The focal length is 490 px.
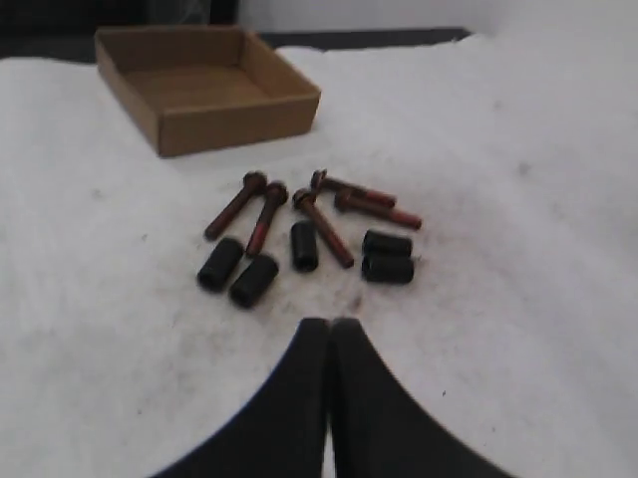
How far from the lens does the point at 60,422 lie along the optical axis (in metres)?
0.228

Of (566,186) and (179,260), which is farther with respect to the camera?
(566,186)

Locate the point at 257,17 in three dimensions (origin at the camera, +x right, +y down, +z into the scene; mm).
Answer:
(-177, -573, 1415)

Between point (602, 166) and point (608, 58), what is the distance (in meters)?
0.260

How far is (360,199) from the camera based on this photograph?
396 millimetres

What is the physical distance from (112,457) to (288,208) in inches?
8.30

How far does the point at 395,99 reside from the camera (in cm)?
59.1

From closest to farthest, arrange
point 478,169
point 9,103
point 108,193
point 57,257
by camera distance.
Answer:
point 57,257 < point 108,193 < point 9,103 < point 478,169

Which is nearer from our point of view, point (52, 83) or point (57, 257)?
point (57, 257)

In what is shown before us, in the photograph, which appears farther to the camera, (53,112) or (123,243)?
(53,112)

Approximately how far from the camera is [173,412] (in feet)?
0.796

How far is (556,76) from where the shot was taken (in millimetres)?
802

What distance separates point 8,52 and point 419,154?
1.332 feet

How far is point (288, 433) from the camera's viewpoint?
2.76 inches

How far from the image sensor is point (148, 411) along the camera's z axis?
24.0 cm

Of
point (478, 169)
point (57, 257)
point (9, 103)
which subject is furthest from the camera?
point (478, 169)

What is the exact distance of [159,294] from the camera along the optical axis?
295mm

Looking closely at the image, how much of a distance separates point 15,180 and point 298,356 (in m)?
0.323

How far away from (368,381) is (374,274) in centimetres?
25.1

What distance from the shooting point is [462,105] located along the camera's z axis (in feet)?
2.045

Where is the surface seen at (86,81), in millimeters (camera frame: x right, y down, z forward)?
(-215, -126, 457)

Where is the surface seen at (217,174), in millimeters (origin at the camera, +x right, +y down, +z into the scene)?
(-82, -34, 397)

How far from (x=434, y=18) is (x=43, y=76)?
0.739 metres
